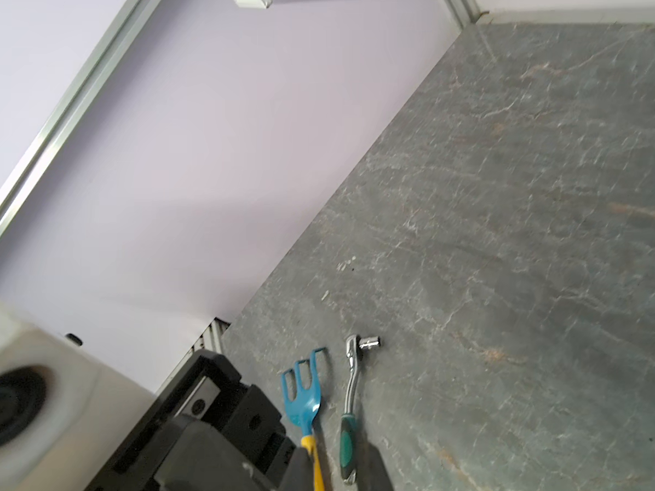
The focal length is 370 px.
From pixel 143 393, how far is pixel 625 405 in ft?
1.052

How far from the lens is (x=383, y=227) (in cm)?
54.1

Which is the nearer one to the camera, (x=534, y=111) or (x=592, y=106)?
(x=592, y=106)

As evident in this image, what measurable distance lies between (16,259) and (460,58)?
77.0cm

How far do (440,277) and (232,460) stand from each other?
0.354m

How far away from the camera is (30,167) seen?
1.722 ft

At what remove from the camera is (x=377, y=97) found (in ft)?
2.232

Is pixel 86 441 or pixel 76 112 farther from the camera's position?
pixel 76 112

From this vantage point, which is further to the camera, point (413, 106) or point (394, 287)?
point (413, 106)

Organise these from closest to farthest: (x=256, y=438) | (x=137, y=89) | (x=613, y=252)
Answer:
1. (x=256, y=438)
2. (x=613, y=252)
3. (x=137, y=89)

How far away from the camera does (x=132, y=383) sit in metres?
0.131

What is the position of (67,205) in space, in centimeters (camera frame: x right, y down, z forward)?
(-40.2, -5.7, 58.0)

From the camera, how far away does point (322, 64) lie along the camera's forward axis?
62.5 cm

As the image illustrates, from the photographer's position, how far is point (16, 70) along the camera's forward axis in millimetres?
491

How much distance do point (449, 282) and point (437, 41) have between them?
470 millimetres

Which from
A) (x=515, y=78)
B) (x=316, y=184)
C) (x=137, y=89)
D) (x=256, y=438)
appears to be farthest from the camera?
(x=316, y=184)

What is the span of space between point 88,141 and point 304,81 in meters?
0.342

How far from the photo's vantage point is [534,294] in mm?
347

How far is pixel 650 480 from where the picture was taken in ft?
0.778

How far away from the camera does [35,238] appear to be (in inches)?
22.93

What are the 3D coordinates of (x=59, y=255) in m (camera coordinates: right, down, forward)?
(-0.434, 0.017, 0.605)

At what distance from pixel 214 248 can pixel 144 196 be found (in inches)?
5.72

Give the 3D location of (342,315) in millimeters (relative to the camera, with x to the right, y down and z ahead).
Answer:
(23, 93, 516)
